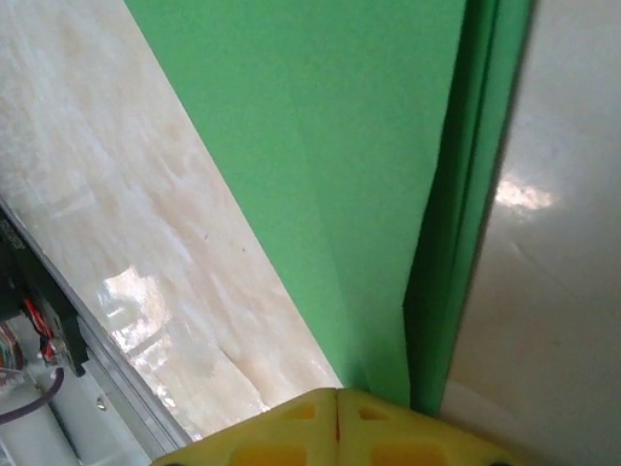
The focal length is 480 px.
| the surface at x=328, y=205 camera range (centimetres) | 7.8 |
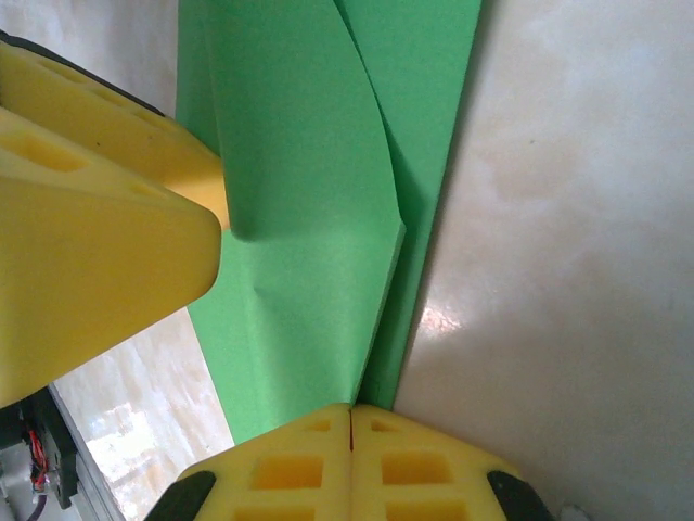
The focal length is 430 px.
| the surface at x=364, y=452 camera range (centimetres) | 7.0 |
